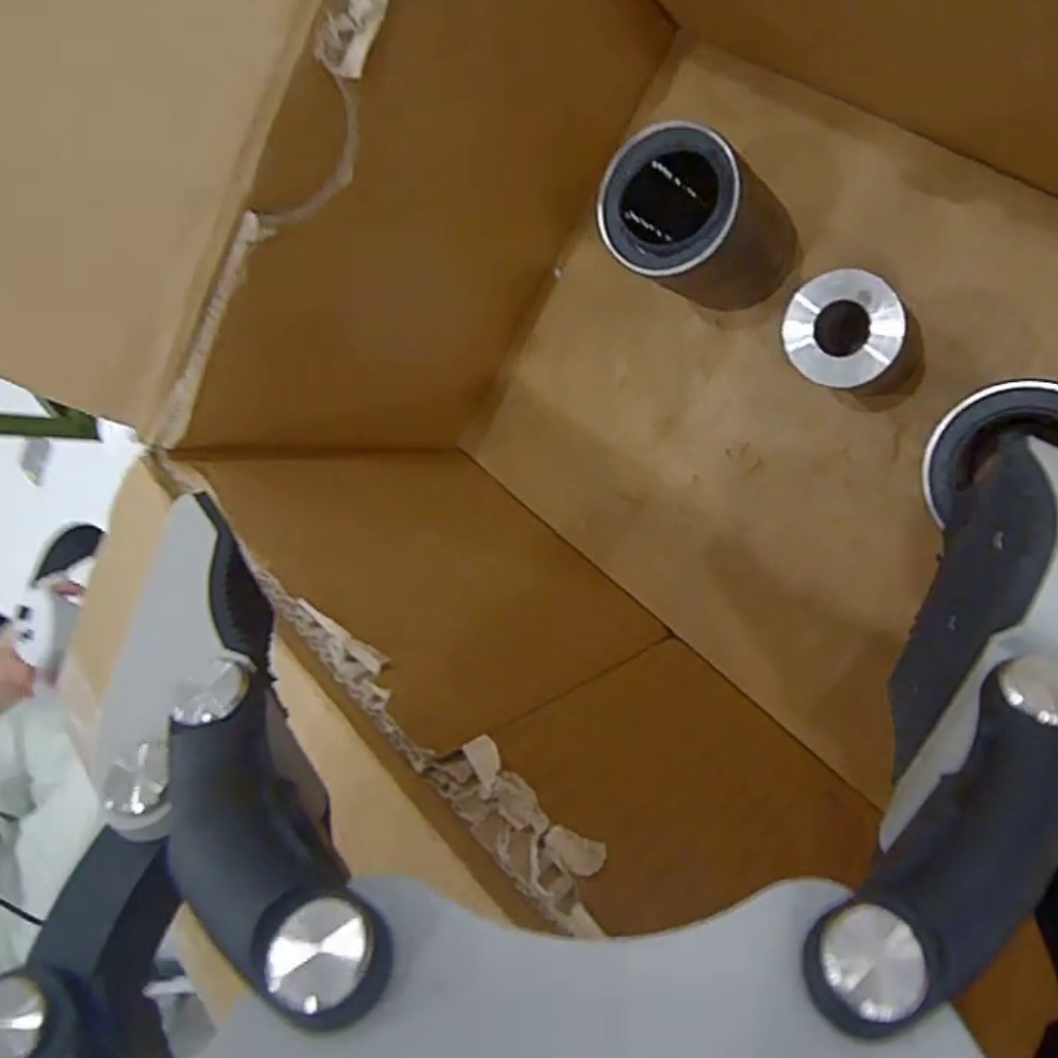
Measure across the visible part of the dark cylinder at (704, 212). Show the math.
Real span ≈ 4.8 cm
Edges: (637, 273), (752, 170)
Span in pixels = √((752 − 637)² + (273 − 170)²) = 154 px
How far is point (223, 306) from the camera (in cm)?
22.5
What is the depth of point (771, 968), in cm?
5.7
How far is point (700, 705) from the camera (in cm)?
27.5
